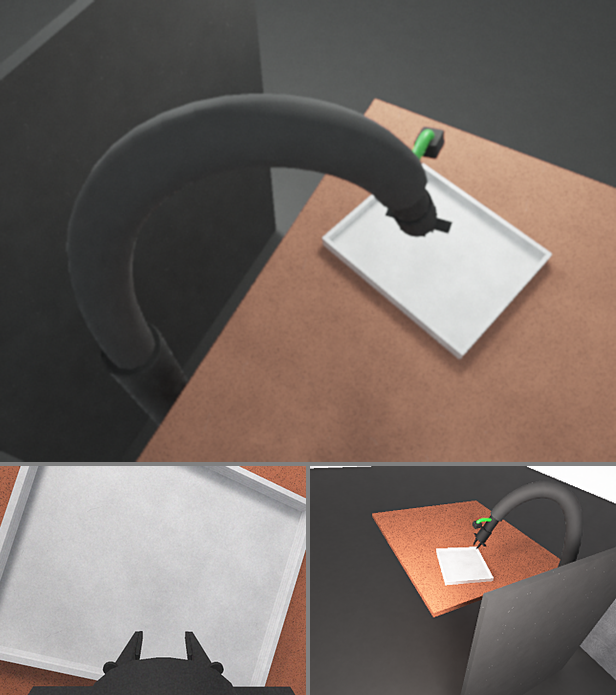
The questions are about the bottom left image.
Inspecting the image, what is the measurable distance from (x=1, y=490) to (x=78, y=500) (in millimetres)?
65

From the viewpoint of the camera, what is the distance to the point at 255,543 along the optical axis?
0.26 m

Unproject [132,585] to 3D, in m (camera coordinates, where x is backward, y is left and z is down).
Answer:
(-0.241, 0.020, 0.005)

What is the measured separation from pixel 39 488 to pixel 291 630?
1.006 ft

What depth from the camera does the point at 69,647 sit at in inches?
9.13

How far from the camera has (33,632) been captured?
22.7 cm

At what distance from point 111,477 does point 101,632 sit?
0.15 meters

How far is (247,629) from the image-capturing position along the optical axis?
10.27 inches

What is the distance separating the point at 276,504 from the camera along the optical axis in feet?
0.87

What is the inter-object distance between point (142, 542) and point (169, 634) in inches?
3.89

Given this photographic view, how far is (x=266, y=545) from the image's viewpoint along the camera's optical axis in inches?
10.40

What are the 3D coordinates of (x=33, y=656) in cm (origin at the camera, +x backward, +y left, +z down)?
(-21.9, 10.6, 6.8)

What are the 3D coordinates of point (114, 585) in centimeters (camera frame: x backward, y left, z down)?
(-23.9, 3.8, 0.5)

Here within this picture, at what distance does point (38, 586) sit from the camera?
22.8cm

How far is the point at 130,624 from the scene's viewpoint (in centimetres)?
24.1

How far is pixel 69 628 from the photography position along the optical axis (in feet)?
0.76
